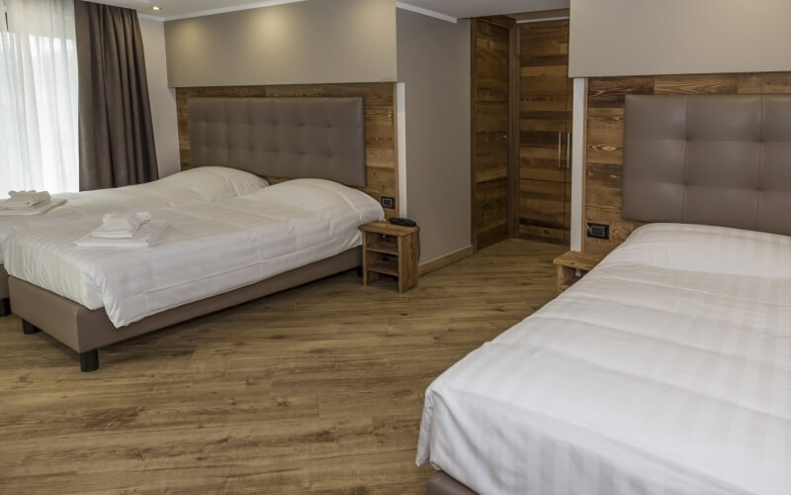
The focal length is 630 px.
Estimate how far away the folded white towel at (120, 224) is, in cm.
331.2
